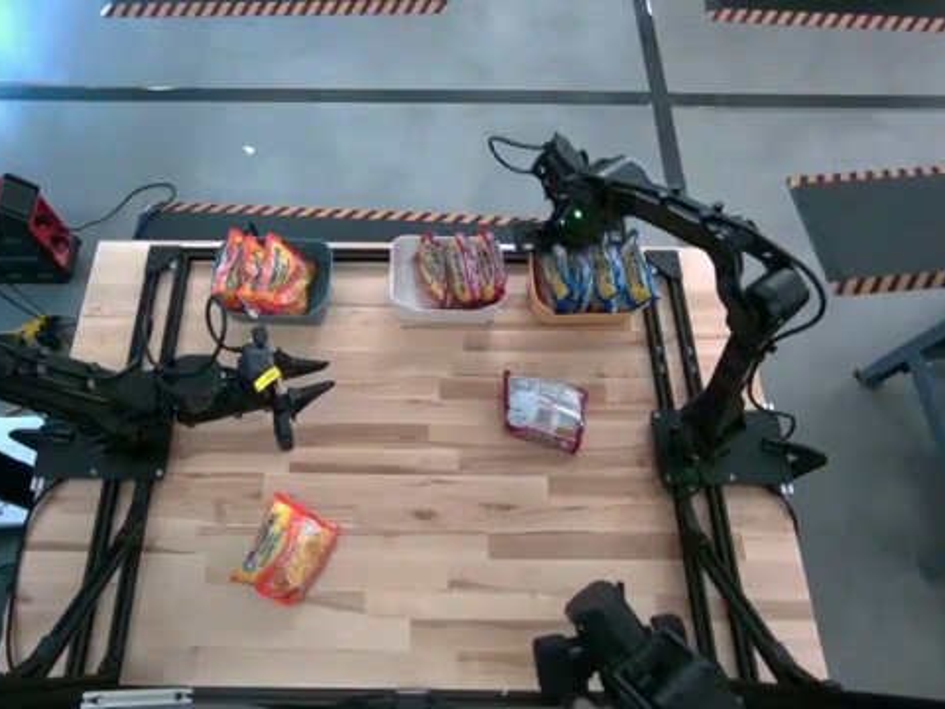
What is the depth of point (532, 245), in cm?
99.1
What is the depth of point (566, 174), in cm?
89.6
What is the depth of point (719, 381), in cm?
85.0
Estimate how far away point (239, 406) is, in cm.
85.9
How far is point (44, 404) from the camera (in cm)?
81.9
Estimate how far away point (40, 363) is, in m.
0.741
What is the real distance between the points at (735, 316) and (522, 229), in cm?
36.4
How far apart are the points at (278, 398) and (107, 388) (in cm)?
21.6
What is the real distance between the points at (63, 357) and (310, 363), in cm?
31.5
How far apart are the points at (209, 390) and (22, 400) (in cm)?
24.8
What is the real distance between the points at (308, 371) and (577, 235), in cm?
45.3
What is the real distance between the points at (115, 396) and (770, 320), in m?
0.790
